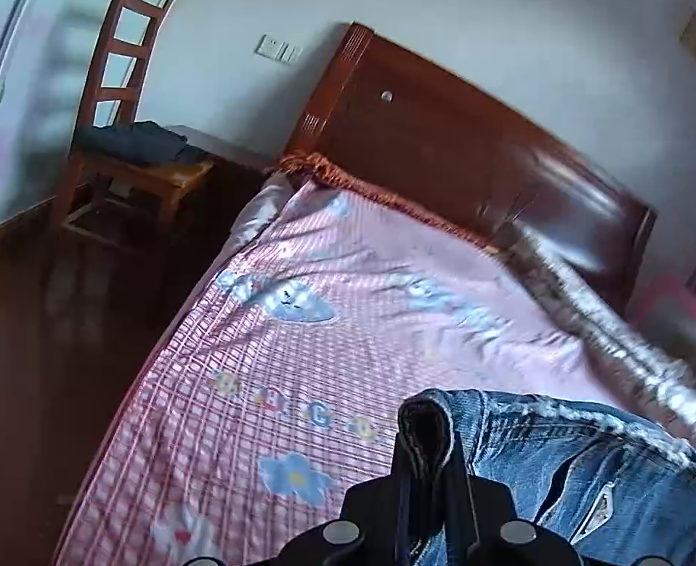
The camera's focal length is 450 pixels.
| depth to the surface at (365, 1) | 162.9 centimetres |
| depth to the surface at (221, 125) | 177.8 centimetres |
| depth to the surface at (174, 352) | 39.2 centimetres |
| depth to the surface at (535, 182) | 190.0 centimetres |
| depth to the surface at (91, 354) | 93.4 centimetres |
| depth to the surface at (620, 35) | 168.6 centimetres |
